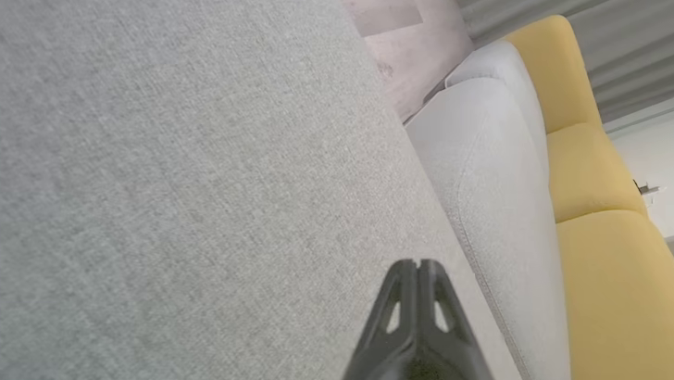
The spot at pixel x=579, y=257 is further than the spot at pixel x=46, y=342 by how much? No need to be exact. 120 cm.
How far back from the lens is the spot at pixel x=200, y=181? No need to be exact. 18 cm.
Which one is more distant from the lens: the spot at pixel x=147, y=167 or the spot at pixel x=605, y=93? The spot at pixel x=605, y=93.
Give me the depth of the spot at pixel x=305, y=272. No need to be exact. 20 cm.
